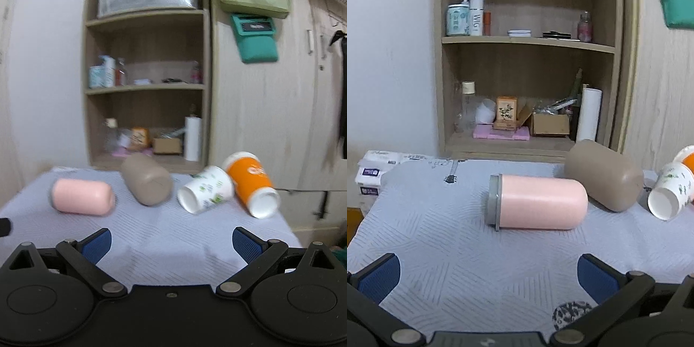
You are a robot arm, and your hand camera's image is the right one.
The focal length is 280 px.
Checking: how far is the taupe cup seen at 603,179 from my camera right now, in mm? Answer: Approx. 357 mm
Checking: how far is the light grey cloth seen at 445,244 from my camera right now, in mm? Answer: Approx. 308 mm
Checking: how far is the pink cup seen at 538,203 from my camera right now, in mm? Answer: Approx. 311 mm
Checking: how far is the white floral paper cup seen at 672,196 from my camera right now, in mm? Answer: Approx. 331 mm
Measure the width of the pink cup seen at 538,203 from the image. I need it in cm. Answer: Approx. 6.3 cm
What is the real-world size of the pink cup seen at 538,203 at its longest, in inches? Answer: Approx. 4.7 in
